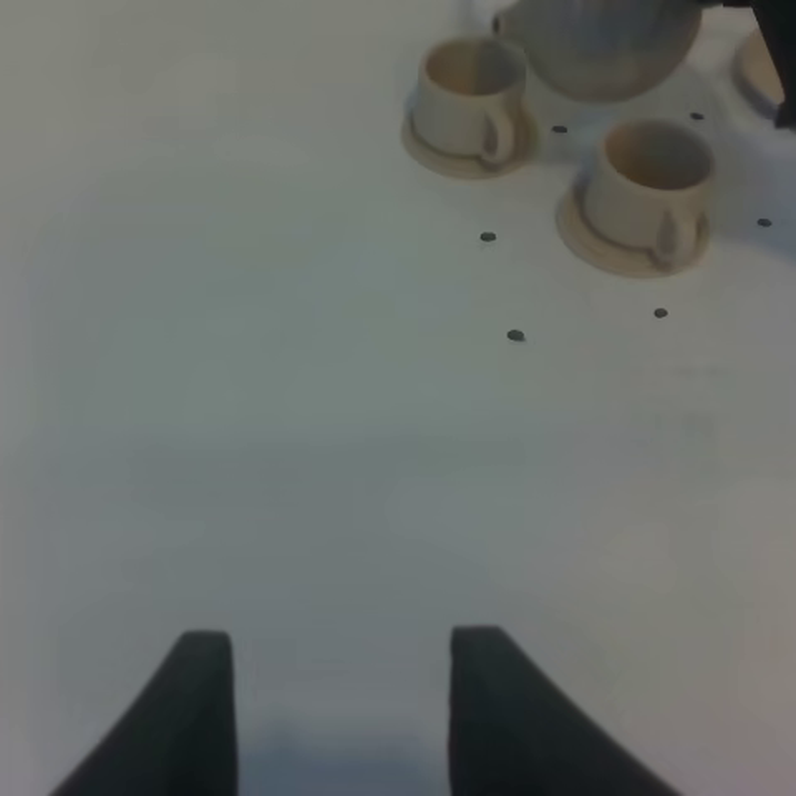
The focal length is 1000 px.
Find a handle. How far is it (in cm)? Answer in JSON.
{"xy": [498, 140], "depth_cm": 46.9}
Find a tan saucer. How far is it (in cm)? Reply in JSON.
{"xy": [622, 261], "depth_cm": 44.1}
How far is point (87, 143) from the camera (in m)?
0.487
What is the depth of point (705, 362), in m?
0.408
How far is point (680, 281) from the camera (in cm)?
43.5
